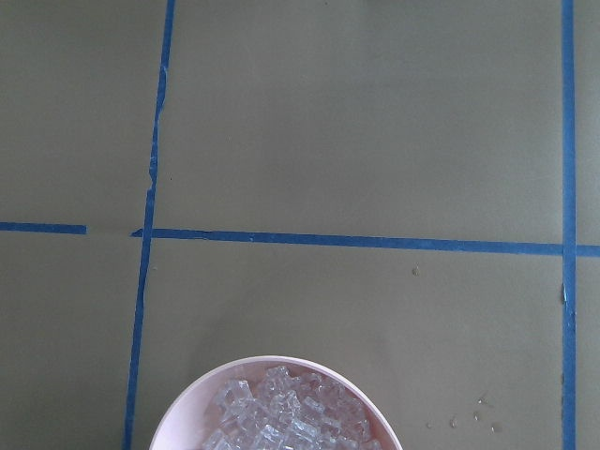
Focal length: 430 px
estimated depth of the spot at pixel column 379, row 51: 17.0 inches
depth of the spot at pixel column 145, row 93: 18.7 inches
the spot at pixel column 273, row 125 to the spot at pixel column 379, row 51 dist: 5.1 inches
the spot at pixel column 174, row 307 camera range: 17.4 inches
depth at the spot at pixel column 198, row 195: 17.7 inches
Euclidean the spot at pixel column 9, row 345–the spot at pixel column 145, row 93: 12.3 inches
